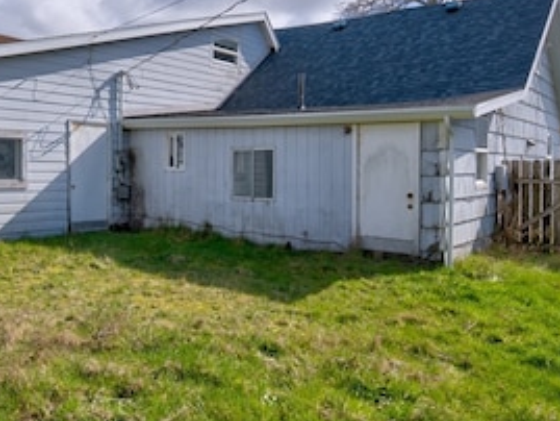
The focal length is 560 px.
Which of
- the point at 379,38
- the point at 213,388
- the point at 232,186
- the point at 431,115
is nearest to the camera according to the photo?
the point at 213,388

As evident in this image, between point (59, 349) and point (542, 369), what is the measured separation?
3.71 metres

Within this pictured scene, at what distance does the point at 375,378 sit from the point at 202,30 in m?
10.4

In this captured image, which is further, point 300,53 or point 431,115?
point 300,53

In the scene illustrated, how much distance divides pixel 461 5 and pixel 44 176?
9.83 metres

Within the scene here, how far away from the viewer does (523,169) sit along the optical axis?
10.5 metres

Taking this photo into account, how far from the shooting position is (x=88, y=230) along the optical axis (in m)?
10.7

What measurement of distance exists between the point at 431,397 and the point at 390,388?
259 mm

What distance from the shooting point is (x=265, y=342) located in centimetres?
491

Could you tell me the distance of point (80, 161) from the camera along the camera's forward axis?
10.5 m

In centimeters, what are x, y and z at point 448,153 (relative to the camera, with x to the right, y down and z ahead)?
(230, -84, 854)

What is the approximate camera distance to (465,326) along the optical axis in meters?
5.88

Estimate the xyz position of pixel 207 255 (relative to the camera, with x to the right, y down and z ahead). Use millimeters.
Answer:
(-1195, 697, 8925)

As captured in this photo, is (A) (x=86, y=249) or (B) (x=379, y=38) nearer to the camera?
(A) (x=86, y=249)

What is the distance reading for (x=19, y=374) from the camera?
3.72 m

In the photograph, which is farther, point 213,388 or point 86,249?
point 86,249

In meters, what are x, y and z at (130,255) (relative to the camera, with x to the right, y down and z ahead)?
(-2.39, 0.71, 8.70)

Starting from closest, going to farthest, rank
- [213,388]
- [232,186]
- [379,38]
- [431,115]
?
[213,388], [431,115], [232,186], [379,38]

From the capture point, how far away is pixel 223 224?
10309 millimetres

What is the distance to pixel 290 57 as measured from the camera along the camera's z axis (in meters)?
14.7

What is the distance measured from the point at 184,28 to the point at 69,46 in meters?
3.11

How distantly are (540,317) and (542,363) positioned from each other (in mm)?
1357

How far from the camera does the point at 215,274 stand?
304 inches
